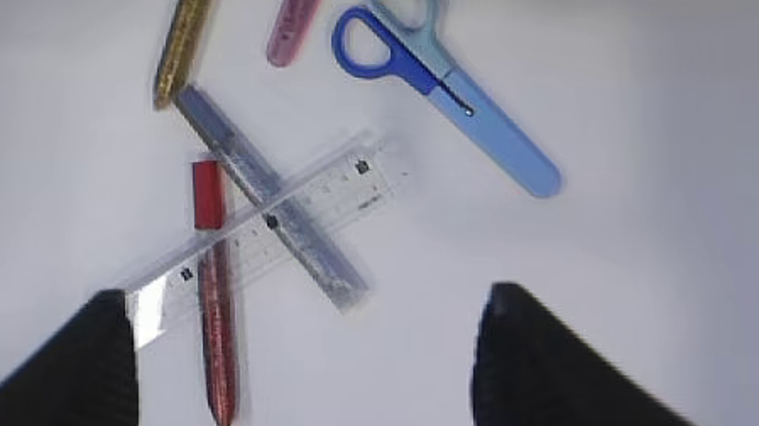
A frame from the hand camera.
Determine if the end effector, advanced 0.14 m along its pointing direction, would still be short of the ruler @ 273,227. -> Yes.
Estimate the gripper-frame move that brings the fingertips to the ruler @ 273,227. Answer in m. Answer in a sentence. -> It's 0.009 m to the left, 0.124 m down and 0.232 m forward.
